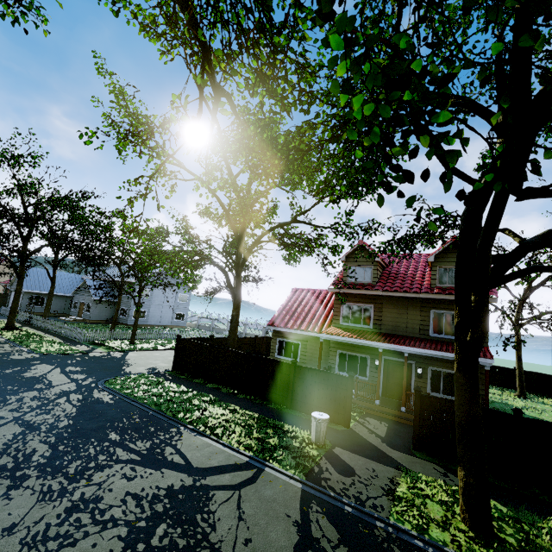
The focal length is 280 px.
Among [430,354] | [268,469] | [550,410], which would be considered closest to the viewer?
[268,469]

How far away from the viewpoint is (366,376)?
16.2 meters

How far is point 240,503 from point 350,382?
6683 millimetres

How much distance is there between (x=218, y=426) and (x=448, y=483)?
299 inches

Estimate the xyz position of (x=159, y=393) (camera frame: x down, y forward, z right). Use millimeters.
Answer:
(5585, 13094, -5544)

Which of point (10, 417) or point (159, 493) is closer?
point (159, 493)

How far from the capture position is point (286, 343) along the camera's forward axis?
20.3m

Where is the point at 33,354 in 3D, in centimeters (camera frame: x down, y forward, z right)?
(508, 1777, -1563)

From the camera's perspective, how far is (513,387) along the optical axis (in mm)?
24469

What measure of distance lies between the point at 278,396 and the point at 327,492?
6.35 metres

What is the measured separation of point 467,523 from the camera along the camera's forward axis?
21.4 feet

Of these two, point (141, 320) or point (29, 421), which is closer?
point (29, 421)

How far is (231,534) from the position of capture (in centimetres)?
558

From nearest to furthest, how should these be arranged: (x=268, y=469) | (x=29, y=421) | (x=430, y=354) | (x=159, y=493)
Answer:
1. (x=159, y=493)
2. (x=268, y=469)
3. (x=29, y=421)
4. (x=430, y=354)

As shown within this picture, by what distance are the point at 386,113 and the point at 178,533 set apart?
25.5 ft

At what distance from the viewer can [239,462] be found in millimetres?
8250

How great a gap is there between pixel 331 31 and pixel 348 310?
53.0ft

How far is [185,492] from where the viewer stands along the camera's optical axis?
666cm

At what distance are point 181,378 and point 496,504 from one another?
14.7 metres

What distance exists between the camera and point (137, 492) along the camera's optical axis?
6430 mm

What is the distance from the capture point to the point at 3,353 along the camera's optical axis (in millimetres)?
17297

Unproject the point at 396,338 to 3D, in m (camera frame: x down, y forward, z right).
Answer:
(3.36, 14.84, 6.47)

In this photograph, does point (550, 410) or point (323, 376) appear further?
point (550, 410)
